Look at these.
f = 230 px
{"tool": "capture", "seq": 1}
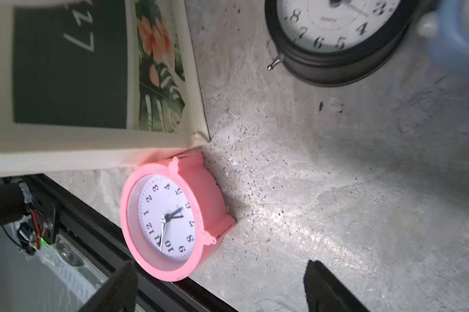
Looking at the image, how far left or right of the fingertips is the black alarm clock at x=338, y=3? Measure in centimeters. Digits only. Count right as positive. 7.3
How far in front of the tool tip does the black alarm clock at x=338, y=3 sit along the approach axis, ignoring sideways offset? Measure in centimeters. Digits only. 9.9
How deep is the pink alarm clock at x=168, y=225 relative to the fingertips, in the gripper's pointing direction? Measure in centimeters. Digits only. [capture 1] 10.7
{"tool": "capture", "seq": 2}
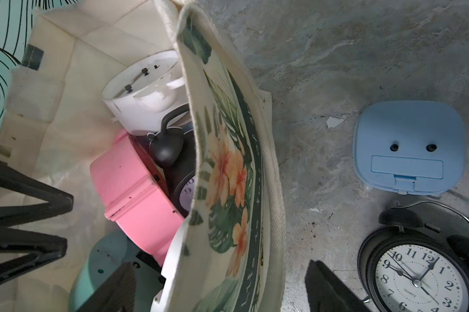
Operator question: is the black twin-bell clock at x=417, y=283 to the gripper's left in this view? no
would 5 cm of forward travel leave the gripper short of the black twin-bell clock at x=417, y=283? yes
